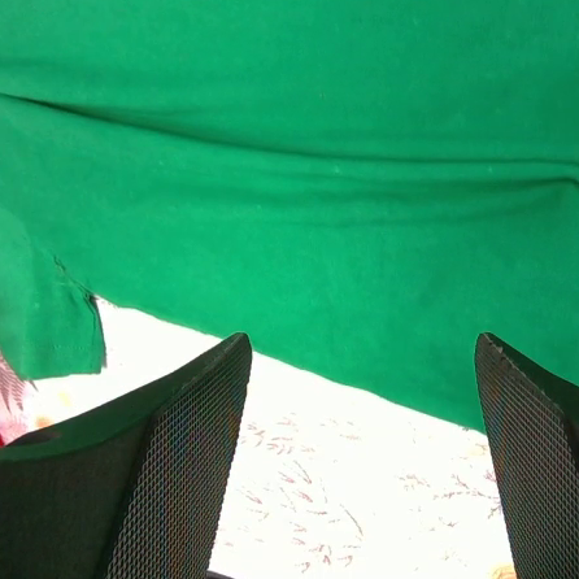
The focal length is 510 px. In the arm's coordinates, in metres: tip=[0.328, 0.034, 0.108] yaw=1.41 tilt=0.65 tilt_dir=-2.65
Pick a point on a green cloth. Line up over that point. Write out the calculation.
Green cloth: pixel (364, 164)
Going straight down, the gripper lands at: (453, 250)
Offset right in the picture ≈ -0.043 m
Offset up in the picture ≈ 0.036 m
Picture right, in the arm's axes = (cos(yaw), sin(yaw)) = (cos(1.41), sin(1.41)) = (0.160, 0.987)
Picture up, in the arm's axes = (-sin(yaw), cos(yaw)) = (-0.987, 0.160)
Move = offset right × picture right + offset up × picture up = -0.043 × (0.160, 0.987) + 0.036 × (-0.987, 0.160) = (-0.042, -0.037) m
Goal = tip + move = (0.328, 0.034) + (-0.042, -0.037) = (0.286, -0.003) m
Length of the move = √((-0.042)² + (-0.037)²) = 0.056 m
Already lined up (within 0.02 m)? 0.056 ≥ 0.02, so no
